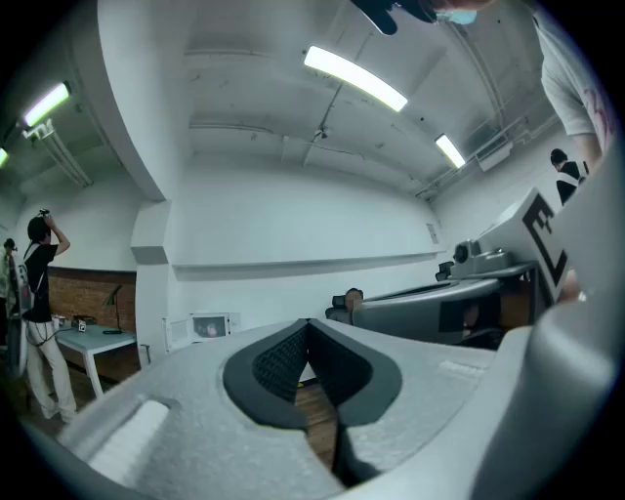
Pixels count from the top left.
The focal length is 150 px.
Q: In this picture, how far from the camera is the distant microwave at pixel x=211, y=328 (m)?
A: Close to 1.04 m.
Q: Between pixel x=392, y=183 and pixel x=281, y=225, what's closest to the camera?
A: I'd say pixel x=281, y=225.
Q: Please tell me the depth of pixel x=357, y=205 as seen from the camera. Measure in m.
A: 2.38 m or so.
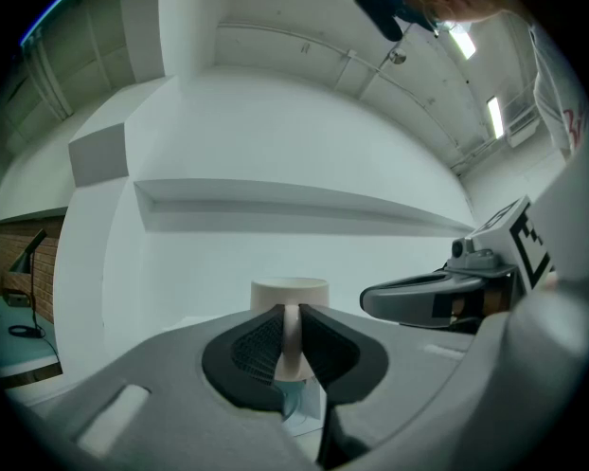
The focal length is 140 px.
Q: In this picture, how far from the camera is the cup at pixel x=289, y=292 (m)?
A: Close to 0.12 m.
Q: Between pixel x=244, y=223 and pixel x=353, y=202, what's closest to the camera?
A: I'd say pixel x=244, y=223.
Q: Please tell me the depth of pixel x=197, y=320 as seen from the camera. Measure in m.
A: 0.30 m or so.
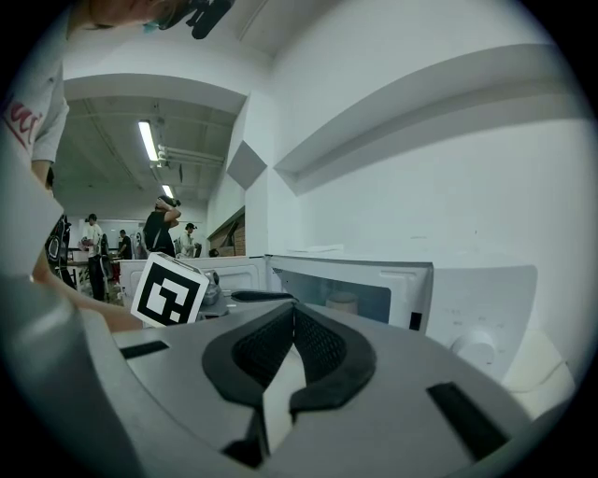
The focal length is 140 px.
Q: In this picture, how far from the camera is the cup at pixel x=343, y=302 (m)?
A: Close to 0.29 m.
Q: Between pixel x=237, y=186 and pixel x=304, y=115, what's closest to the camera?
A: I'd say pixel x=304, y=115.
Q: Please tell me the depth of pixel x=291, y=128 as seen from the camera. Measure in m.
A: 0.61 m or so.
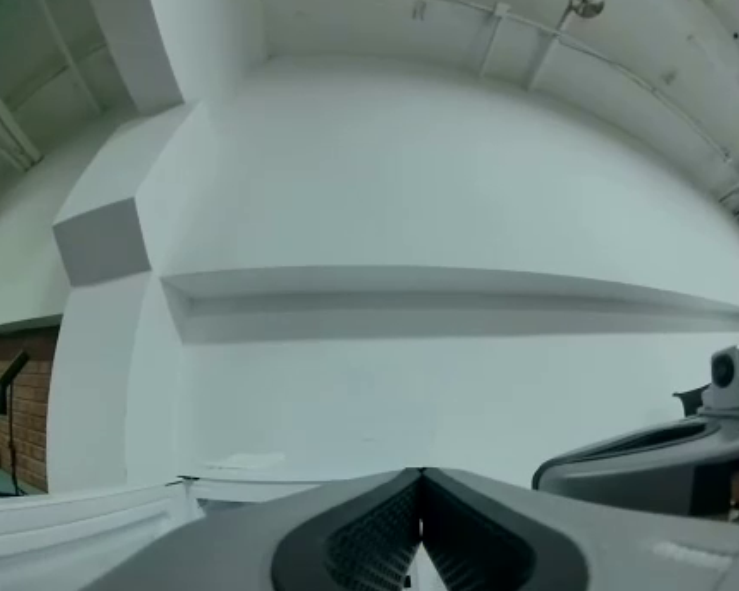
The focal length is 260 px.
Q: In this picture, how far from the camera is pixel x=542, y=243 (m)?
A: Close to 0.74 m.
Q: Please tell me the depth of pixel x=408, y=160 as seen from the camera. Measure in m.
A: 0.90 m or so.
